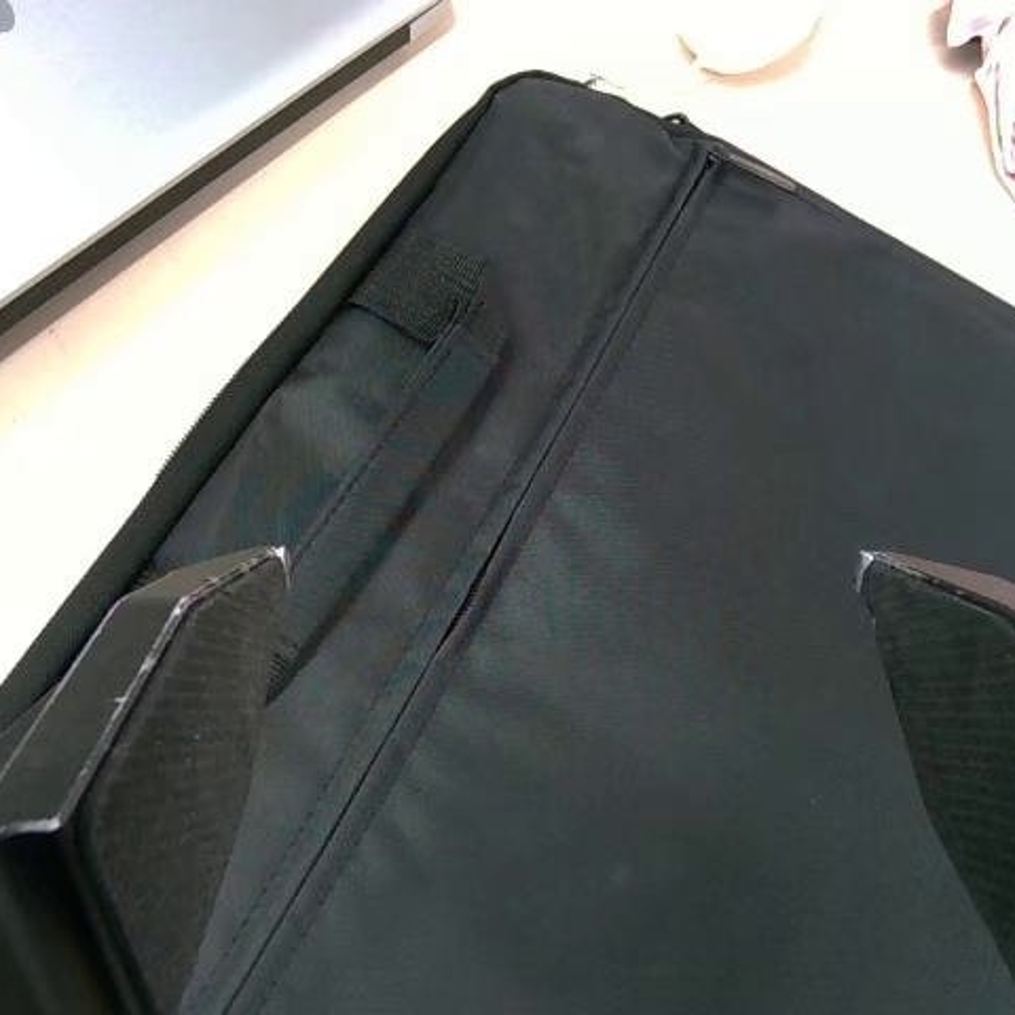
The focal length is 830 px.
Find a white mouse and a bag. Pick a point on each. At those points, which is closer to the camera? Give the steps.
White mouse: pixel (736, 37), depth ≈ 40.1 cm
Bag: pixel (538, 739), depth ≈ 23.0 cm
Compare the depths: 23.0 < 40.1
Closer: bag
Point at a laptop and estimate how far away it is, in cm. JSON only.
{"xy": [168, 96], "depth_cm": 29.9}
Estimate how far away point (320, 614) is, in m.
0.233
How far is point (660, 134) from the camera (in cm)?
33.4
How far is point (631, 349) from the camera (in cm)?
28.6
